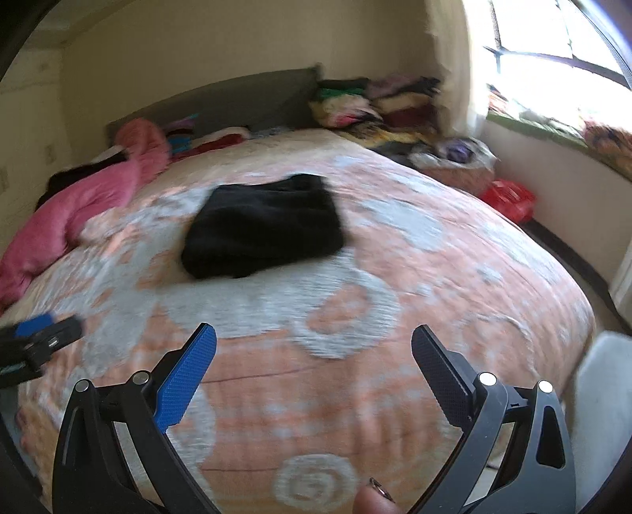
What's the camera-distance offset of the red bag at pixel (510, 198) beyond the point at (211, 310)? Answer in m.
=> 0.84 m
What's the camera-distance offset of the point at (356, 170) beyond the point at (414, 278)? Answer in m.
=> 0.34 m
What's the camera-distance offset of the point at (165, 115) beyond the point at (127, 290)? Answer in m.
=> 1.31 m
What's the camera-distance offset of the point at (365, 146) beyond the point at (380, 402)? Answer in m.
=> 1.38 m
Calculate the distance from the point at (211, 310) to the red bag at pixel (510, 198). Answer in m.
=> 1.55 m
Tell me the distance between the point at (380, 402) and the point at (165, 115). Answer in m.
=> 2.36 m
